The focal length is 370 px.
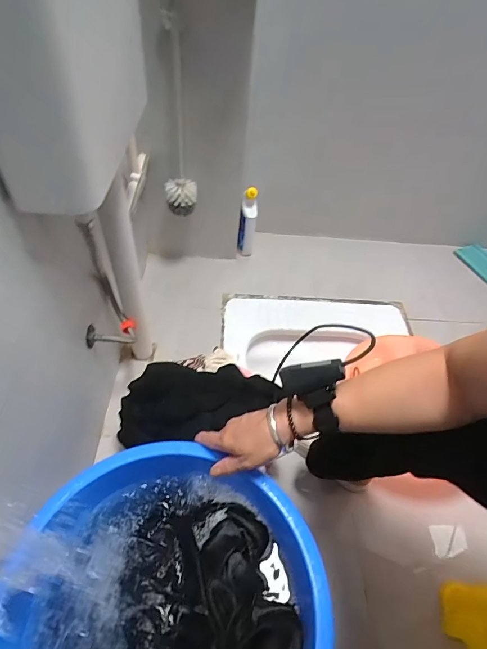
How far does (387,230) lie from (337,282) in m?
0.232

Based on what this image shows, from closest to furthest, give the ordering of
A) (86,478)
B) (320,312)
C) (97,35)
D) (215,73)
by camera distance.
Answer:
(86,478) → (97,35) → (215,73) → (320,312)

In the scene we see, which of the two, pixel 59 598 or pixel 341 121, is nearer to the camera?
pixel 59 598

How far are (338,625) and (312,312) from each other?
0.741m

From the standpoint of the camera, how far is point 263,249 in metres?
1.254

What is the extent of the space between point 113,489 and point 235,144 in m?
0.995

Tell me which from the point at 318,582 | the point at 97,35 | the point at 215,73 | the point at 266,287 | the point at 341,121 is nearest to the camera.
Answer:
the point at 318,582

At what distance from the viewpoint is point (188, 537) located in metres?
0.481

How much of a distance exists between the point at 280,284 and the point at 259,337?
0.307 m

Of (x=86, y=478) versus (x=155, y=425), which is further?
(x=155, y=425)

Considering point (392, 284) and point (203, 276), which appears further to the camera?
point (392, 284)

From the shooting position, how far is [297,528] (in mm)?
438

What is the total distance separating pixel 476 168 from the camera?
1.020 meters

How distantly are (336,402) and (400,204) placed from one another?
88.7 cm

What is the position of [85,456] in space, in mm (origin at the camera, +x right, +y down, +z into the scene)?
(-298, 249, 700)

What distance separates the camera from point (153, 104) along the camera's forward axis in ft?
2.672

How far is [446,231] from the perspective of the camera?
1253mm

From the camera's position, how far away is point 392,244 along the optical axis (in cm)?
132.7

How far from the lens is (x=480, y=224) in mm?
1249

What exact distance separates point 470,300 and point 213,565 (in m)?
1.224

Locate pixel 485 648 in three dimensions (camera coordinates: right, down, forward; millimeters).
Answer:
(359, 480, 553)

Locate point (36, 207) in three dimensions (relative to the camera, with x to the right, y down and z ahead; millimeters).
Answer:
(-237, -134, 427)

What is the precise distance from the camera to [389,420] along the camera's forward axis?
1.322 feet
